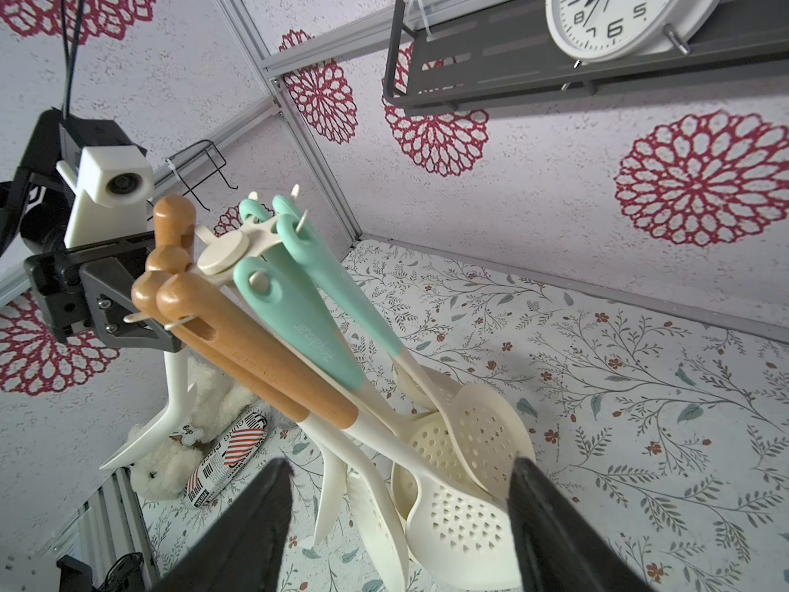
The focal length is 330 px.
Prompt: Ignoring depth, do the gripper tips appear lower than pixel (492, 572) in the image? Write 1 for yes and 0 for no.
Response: 0.

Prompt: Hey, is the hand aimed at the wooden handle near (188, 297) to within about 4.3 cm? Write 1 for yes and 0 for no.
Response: 0

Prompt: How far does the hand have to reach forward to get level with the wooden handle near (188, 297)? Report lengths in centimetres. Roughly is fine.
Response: 7 cm forward.

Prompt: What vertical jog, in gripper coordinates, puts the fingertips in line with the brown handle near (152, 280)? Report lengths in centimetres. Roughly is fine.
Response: Move 2 cm up.

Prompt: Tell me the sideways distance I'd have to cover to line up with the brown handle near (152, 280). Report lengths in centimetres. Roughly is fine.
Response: Maybe 12 cm to the left.

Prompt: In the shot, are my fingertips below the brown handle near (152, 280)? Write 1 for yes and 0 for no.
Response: 1.

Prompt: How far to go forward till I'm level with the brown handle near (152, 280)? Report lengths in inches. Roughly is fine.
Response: 3 in forward.

